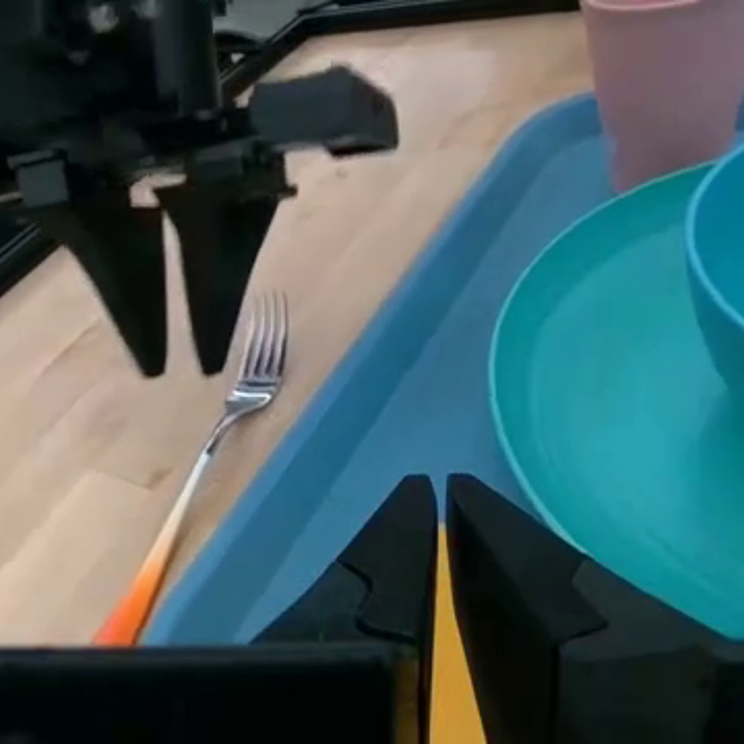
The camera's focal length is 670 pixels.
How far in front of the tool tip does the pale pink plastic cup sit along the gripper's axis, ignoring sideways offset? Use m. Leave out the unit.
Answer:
0.217
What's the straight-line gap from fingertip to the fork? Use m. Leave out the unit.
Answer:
0.245
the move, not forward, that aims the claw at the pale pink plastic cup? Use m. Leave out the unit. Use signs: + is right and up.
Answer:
(+0.116, +0.093)
